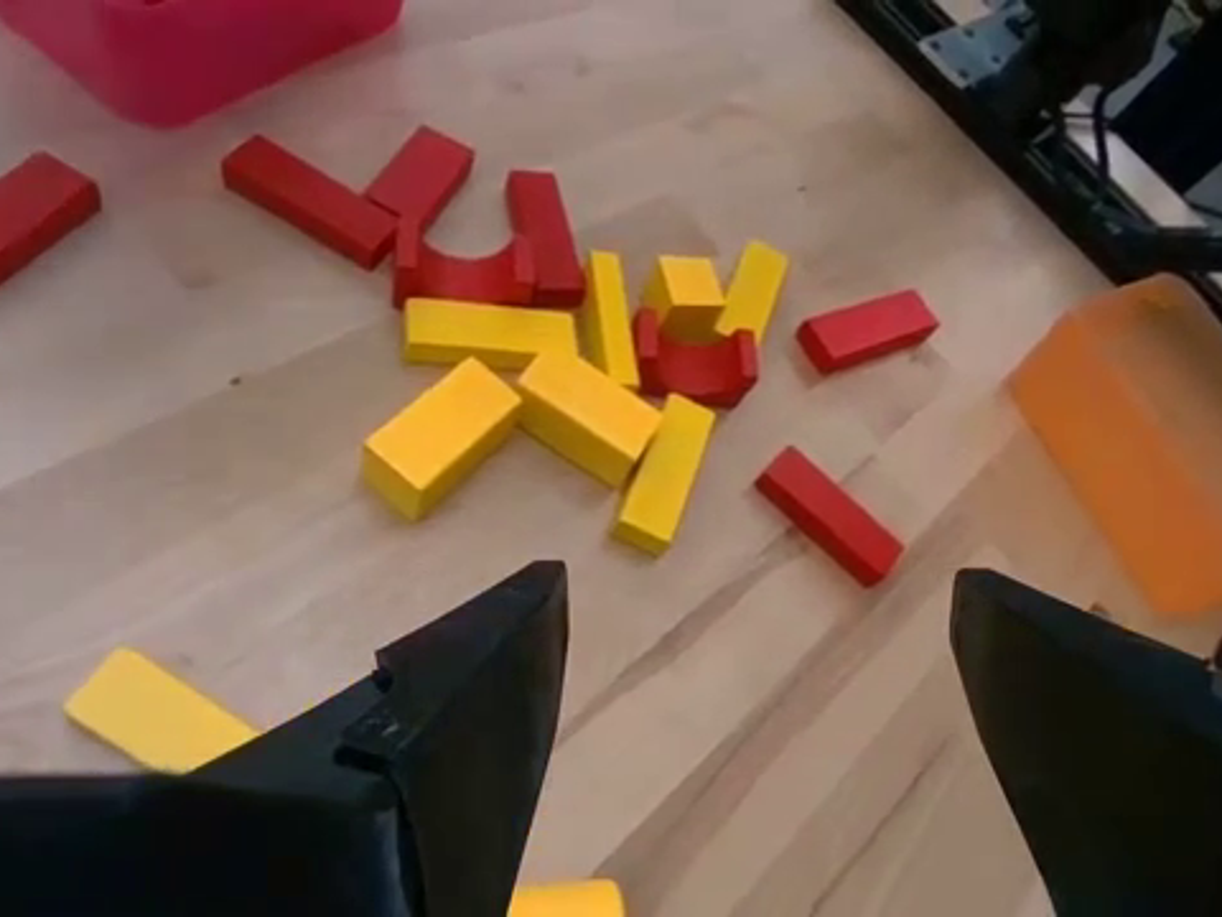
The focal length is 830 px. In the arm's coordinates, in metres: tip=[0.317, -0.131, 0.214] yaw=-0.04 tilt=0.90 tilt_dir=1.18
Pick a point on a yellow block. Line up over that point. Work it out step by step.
Yellow block: at (133, 704)
Going straight down, the gripper lands at: (460, 789)
Offset right in the image ≈ -0.106 m
Offset up in the image ≈ 0.020 m
Image right, in the arm's axes = (cos(yaw), sin(yaw)) = (cos(-0.04), sin(-0.04)) = (0.999, -0.040)
Image up, in the arm's axes = (-sin(yaw), cos(yaw)) = (0.040, 0.999)
Move = offset right · image right + offset up · image up = -0.106 · (0.999, -0.040) + 0.020 · (0.040, 0.999) = (-0.105, 0.024) m
Target = tip + move = (0.317, -0.131) + (-0.105, 0.024) = (0.212, -0.107) m
Length of the move = √((-0.105)² + 0.024²) = 0.108 m
Lined up before the move (within 0.02 m)? 0.108 ≥ 0.02, so no
